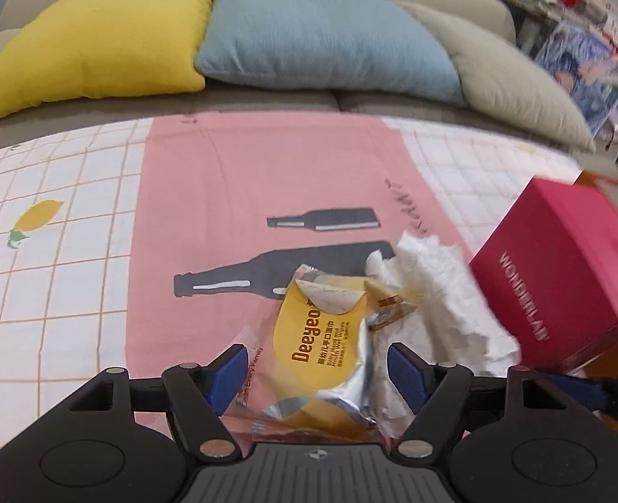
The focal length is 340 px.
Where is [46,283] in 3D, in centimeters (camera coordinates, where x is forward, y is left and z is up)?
(20.1, 20.3, -2.1)

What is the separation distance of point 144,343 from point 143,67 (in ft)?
1.109

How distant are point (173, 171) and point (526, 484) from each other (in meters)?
0.324

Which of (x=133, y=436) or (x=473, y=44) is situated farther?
(x=473, y=44)

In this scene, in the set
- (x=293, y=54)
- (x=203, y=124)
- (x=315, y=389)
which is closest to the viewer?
(x=315, y=389)

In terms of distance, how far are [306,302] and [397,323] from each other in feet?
0.163

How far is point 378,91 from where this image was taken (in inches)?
19.26

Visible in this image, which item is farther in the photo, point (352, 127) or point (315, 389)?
point (352, 127)

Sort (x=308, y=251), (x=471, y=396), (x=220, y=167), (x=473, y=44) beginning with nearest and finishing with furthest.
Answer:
(x=471, y=396) < (x=308, y=251) < (x=220, y=167) < (x=473, y=44)

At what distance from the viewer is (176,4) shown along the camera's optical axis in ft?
1.272

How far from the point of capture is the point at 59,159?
0.285 metres

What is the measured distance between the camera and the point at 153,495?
4.2 centimetres

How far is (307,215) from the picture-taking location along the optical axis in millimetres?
282

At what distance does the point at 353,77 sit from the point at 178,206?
315 mm

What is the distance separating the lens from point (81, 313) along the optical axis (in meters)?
0.194

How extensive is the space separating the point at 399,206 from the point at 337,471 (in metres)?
0.284

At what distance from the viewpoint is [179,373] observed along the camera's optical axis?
0.299 feet

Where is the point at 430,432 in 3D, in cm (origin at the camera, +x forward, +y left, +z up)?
(6.1, -2.6, -3.9)

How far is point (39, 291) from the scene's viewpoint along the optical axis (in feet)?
0.642

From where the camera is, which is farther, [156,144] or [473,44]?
[473,44]

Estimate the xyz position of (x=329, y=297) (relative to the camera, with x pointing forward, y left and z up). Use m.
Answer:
(0.170, -0.010, -0.023)

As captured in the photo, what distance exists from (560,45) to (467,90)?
61.6 cm

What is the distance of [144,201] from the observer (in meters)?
0.265
